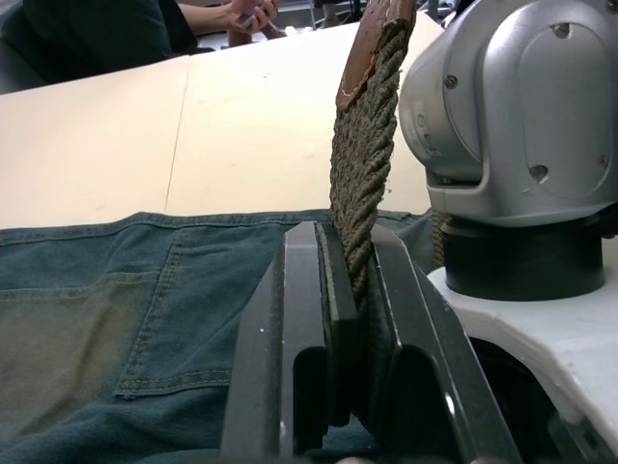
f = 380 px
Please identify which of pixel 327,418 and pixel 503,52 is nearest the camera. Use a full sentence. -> Looking at pixel 327,418 and pixel 503,52, what sits nearer the lens is pixel 327,418.
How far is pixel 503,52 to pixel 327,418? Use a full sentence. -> The 3D distance between pixel 503,52 and pixel 327,418 comes to 10.6 centimetres.
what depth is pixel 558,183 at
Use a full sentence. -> Pixel 558,183 appears at a camera distance of 11.4 centimetres.
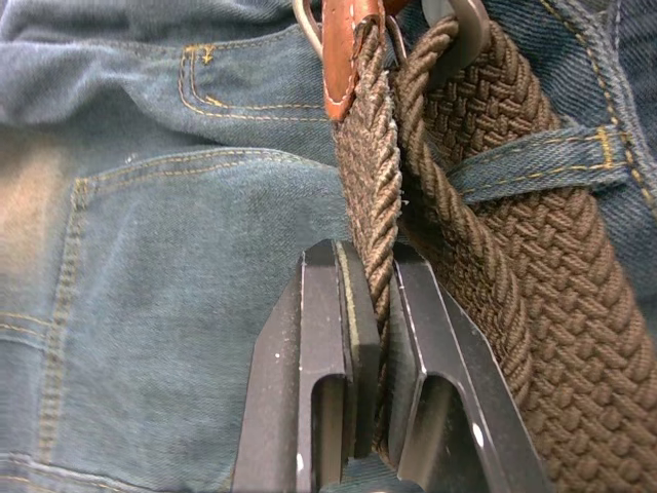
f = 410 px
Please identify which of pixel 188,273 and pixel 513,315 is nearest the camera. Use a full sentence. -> Looking at pixel 188,273 and pixel 513,315, what sits nearer the lens is pixel 513,315.
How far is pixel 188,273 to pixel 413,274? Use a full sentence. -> The 3D distance between pixel 188,273 and pixel 413,274 comes to 10.1 centimetres.
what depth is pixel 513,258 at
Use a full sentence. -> Pixel 513,258 appears at a camera distance of 9.0 centimetres.
